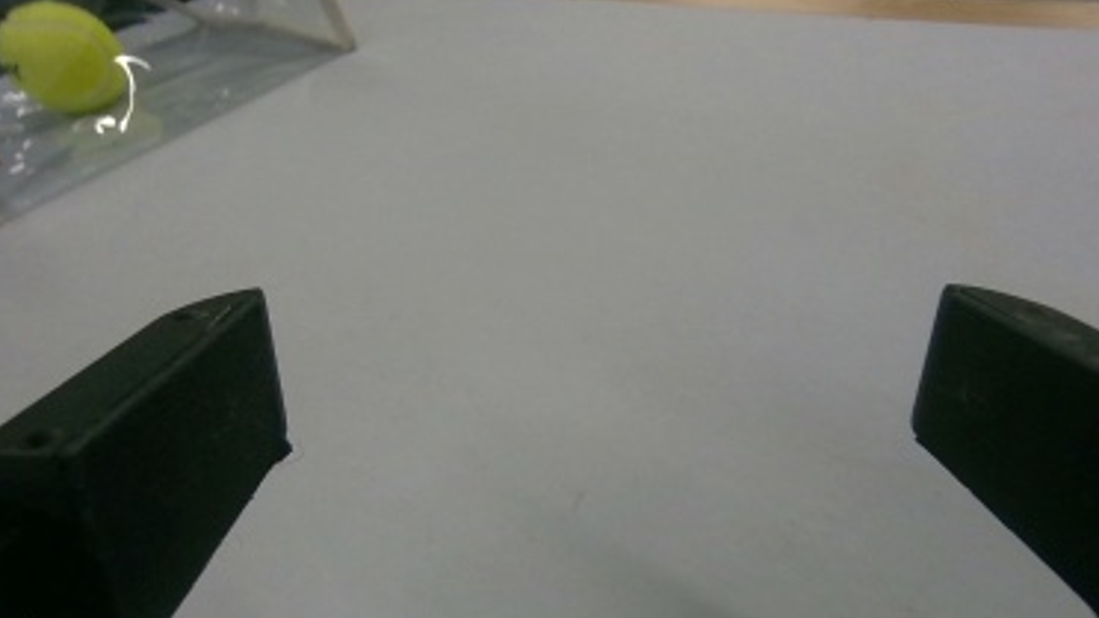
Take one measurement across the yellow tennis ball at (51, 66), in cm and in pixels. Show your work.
Actual span ≈ 6.7 cm
Edges: (25, 93), (98, 20)
Apparent span = sqrt((98 - 25)^2 + (93 - 20)^2) = 103 px
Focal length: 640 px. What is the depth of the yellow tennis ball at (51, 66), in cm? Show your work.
Depth = focal length * actual span / apparent span = 640 * 6.7 / 103 = 41.6 cm
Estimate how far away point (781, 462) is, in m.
0.163
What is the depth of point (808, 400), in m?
0.175
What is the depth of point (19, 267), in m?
0.296
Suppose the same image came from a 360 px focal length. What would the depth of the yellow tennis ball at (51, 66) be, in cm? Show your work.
Depth = focal length * actual span / apparent span = 360 * 6.7 / 103 = 23.4 cm
